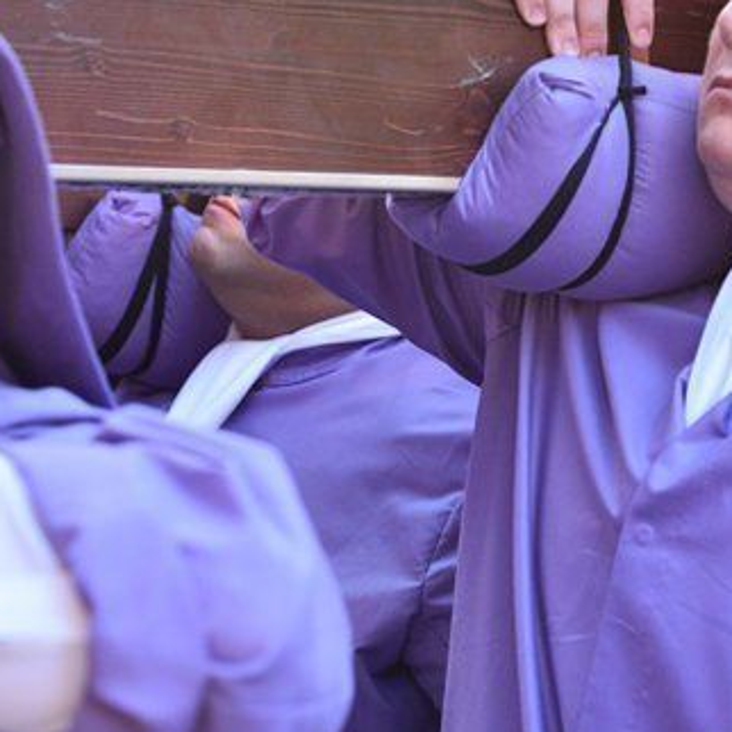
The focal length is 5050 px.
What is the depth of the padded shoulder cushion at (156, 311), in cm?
373.2
